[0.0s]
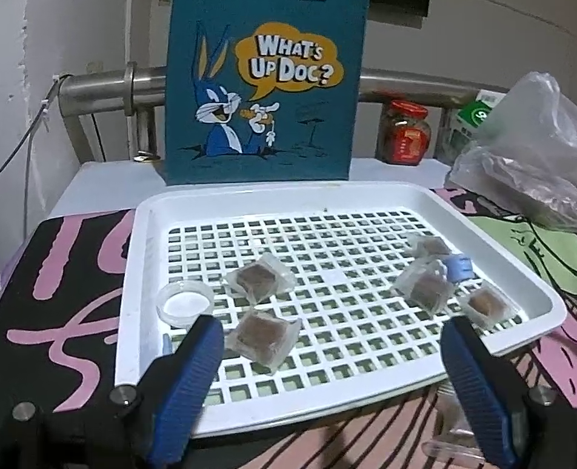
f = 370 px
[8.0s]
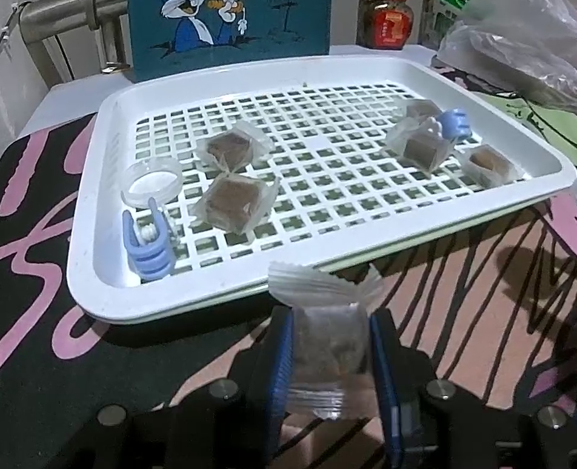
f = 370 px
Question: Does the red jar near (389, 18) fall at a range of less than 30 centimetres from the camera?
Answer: No.

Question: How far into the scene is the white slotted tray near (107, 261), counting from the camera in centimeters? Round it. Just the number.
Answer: 17

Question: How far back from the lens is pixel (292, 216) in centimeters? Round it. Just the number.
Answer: 21

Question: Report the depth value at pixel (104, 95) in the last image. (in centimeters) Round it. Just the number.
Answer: 40

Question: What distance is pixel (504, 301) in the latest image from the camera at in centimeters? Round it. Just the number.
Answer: 17

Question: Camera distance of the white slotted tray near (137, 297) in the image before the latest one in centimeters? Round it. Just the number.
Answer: 23

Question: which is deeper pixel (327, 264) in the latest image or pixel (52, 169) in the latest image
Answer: pixel (52, 169) in the latest image

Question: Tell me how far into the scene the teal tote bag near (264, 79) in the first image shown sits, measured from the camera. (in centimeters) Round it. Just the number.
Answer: 46

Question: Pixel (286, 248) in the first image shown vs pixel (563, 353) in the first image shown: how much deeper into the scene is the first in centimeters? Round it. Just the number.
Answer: 11

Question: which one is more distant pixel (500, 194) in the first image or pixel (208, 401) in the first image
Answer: pixel (500, 194) in the first image

